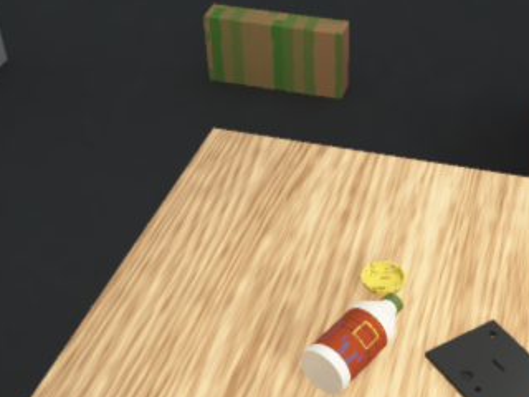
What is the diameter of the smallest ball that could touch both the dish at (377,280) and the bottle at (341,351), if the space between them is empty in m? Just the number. 0.036
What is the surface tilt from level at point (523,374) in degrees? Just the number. 0
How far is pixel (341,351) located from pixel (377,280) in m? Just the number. 0.214
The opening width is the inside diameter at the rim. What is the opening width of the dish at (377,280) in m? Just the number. 0.059
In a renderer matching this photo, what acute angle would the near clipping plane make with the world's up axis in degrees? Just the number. 38
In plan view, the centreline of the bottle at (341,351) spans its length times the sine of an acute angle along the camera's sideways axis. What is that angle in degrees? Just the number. 43
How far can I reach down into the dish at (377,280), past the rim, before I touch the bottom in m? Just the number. 0.011
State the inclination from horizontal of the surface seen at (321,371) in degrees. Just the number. 90
